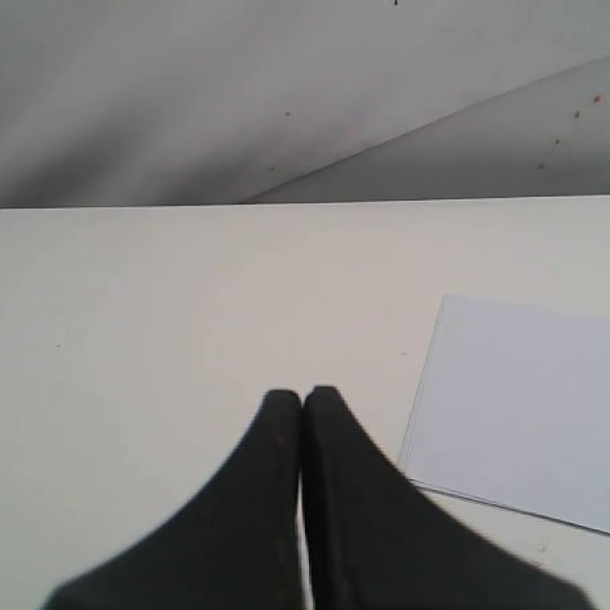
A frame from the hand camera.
the paper at 581,421 lateral position vs fingertips: 7.1 inches to the right
forward distance from the jaw tips along the gripper's axis to the paper at 581,421: 10.3 inches
